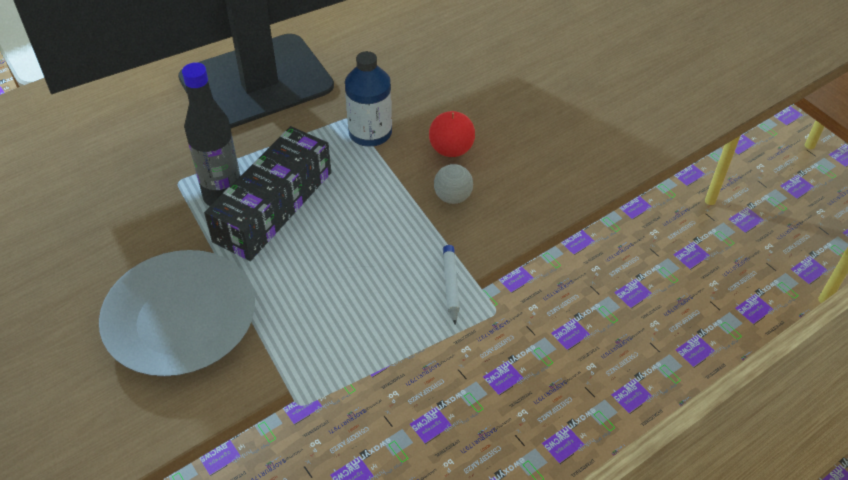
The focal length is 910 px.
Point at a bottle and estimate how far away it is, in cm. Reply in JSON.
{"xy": [208, 136], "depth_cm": 121.2}
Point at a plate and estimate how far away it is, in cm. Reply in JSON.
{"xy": [176, 312], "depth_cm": 119.7}
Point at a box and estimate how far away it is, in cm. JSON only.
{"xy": [268, 193], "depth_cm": 125.0}
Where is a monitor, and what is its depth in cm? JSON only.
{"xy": [178, 27], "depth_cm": 134.8}
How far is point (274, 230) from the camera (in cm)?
128.0
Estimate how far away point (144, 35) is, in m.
1.328
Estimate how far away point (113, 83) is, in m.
1.494
